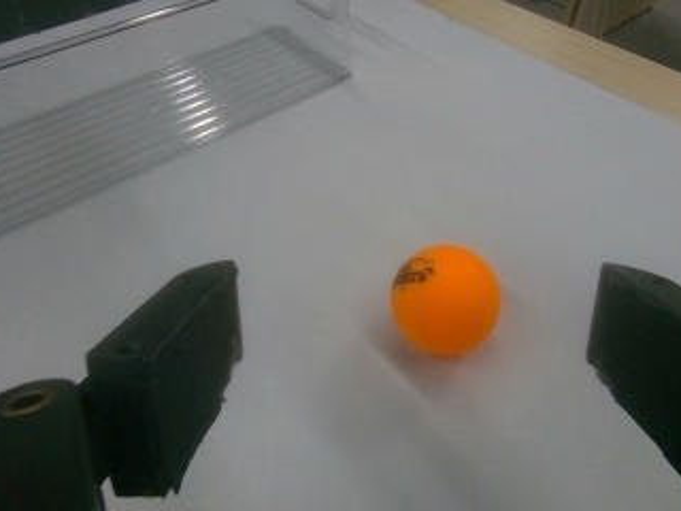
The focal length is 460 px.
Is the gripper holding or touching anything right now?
No, the gripper is open and isn't holding anything.
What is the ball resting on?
A plain white or light grey surface
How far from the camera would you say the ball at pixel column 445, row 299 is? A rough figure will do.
0.16 meters
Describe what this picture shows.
An orange ball with dark printing sits on a pale surface between two black gripper fingers, with a clear ribbed plastic container behind it to the left.
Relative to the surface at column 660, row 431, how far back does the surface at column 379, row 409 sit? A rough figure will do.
0.10 meters
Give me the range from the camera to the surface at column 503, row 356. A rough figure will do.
0.18 meters
